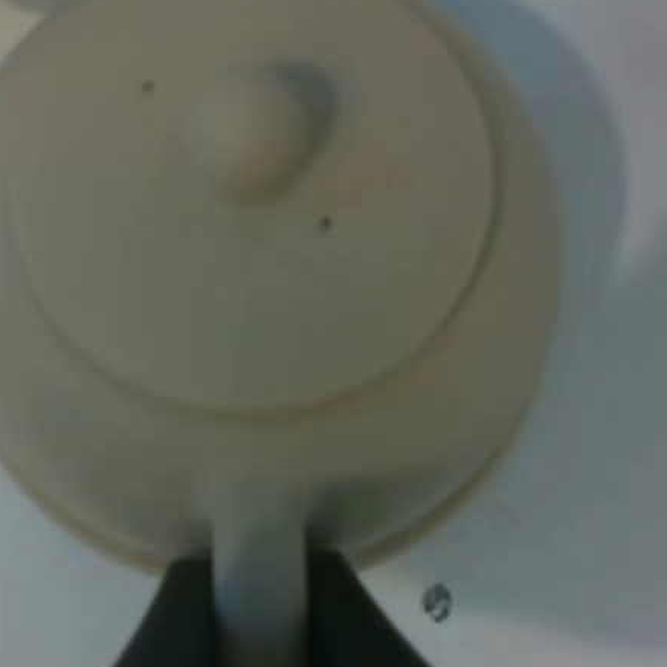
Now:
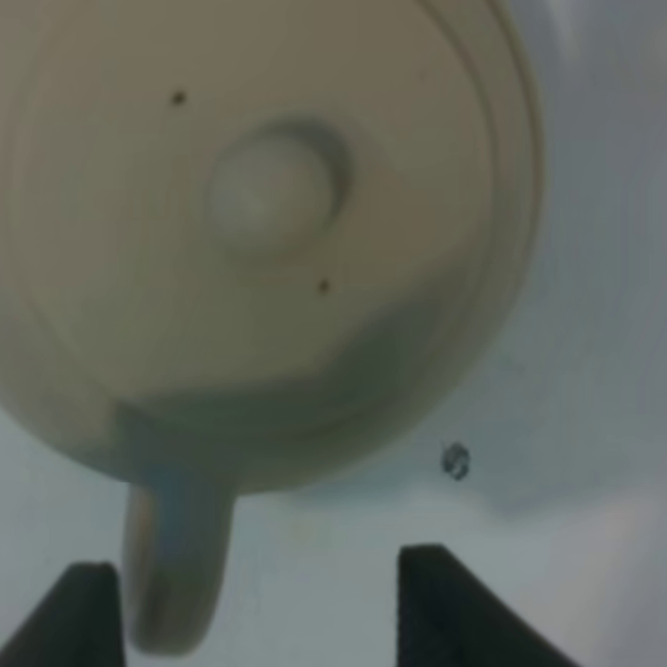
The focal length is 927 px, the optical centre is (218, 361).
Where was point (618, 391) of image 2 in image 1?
[612, 556]
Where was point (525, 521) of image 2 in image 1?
out of view
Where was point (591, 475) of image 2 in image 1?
[576, 639]
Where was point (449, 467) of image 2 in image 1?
[430, 608]
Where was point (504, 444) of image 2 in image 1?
[488, 593]
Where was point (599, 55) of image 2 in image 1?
[618, 222]
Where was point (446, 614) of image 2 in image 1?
on the gripper
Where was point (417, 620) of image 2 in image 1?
on the gripper
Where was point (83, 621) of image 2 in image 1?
on the gripper
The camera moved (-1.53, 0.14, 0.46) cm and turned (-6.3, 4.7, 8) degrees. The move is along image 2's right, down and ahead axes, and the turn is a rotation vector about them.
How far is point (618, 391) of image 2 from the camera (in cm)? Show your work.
Same point in image 1: (612, 556)
Lens distortion: small
Without the rotation = (612, 556) rotated by (6.3, -4.7, -8) degrees = (536, 399)
Shift in x = 536 - 618 = -82 px
Pixels from centre = 536 - 218 = 318 px
Depth = (focal length * move right - pixels from centre * move ahead) / shift = (927 * (-1.53) - 318 * 0.46) / (-82) = (-1418.31 - 146.28) / (-82) = -1564.59 / (-82) = 19.1 cm
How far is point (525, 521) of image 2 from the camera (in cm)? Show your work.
Same point in image 1: out of view, so can't triangulate
Estimated depth ≈ 19.5 cm
